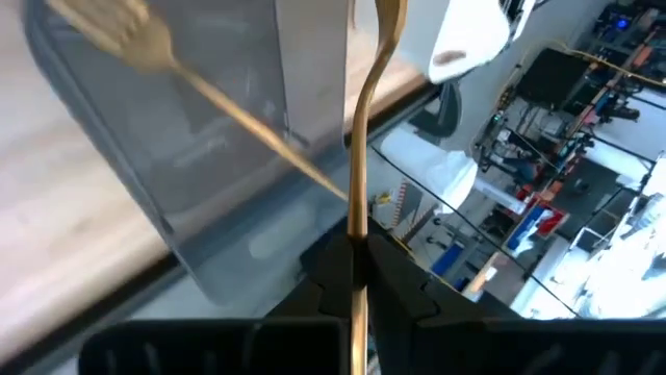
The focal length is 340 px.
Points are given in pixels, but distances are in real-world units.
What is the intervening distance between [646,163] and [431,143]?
10.720 ft

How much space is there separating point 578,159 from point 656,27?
5.827ft

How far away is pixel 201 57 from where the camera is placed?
0.197 metres

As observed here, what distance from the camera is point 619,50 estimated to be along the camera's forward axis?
161.75 inches

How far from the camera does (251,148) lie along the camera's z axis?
0.879 feet

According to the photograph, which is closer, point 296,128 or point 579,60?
point 296,128

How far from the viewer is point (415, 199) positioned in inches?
143.48

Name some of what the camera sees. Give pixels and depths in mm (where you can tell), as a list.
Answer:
- gold utensil [359, 140]
- grey bin [156, 156]: 214 mm

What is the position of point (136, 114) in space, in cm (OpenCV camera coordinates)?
(-11.0, -4.3, 19.0)

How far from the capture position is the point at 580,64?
3.755 meters

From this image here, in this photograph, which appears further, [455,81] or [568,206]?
[568,206]

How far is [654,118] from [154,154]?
5.307m

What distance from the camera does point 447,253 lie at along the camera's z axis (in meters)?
4.505

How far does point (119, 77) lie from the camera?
17.2 cm

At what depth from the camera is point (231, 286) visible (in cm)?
22.5

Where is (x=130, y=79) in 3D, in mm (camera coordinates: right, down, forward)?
(-105, -58, 177)

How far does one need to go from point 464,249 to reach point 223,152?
4.759m

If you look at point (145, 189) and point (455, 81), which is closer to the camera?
point (145, 189)
